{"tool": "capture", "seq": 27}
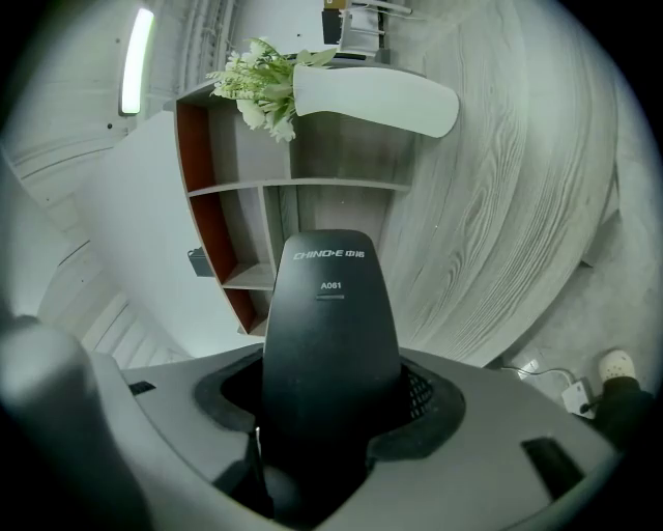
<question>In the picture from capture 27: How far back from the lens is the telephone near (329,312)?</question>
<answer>8.4 centimetres</answer>
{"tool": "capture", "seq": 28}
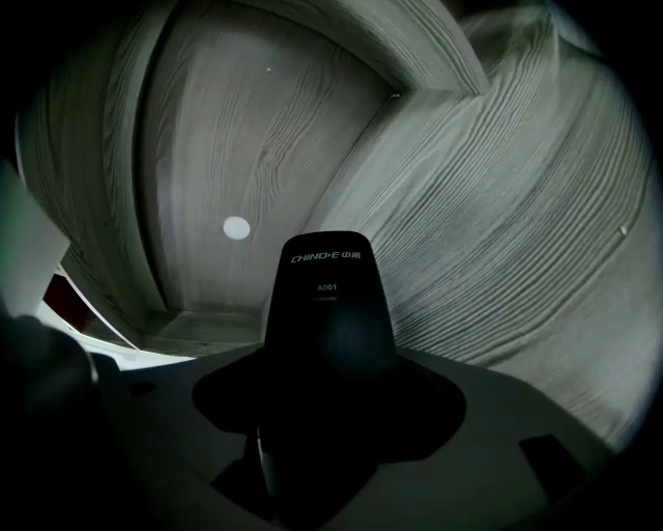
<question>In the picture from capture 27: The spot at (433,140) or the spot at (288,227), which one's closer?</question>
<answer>The spot at (433,140)</answer>
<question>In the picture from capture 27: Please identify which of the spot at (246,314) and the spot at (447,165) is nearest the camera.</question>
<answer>The spot at (447,165)</answer>
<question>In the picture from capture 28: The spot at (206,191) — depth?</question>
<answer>17.5 centimetres</answer>
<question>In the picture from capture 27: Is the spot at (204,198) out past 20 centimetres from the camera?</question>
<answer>Yes</answer>
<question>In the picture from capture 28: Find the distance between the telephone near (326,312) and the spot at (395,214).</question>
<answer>9.4 centimetres</answer>
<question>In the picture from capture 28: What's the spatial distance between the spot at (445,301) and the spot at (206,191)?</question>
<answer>29.1 centimetres</answer>
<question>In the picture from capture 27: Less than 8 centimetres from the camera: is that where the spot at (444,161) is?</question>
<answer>No</answer>
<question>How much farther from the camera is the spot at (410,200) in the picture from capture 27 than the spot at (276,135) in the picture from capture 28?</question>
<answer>16.4 centimetres</answer>
